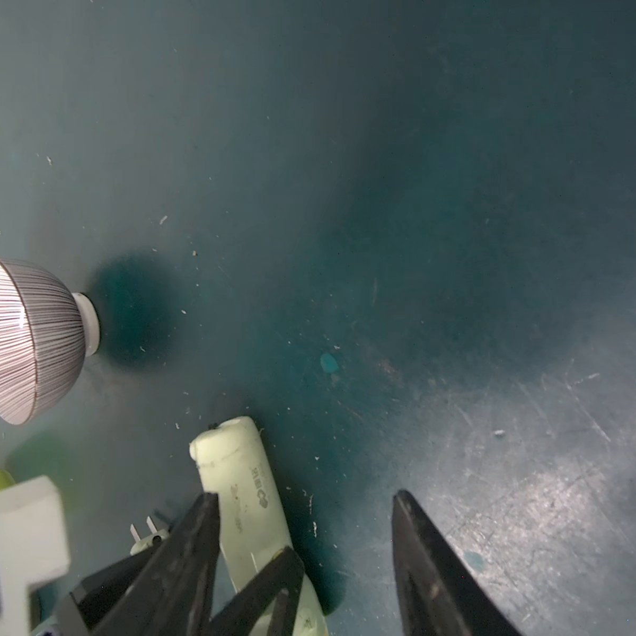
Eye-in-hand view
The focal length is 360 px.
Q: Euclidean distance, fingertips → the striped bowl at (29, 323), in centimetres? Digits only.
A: 21.3
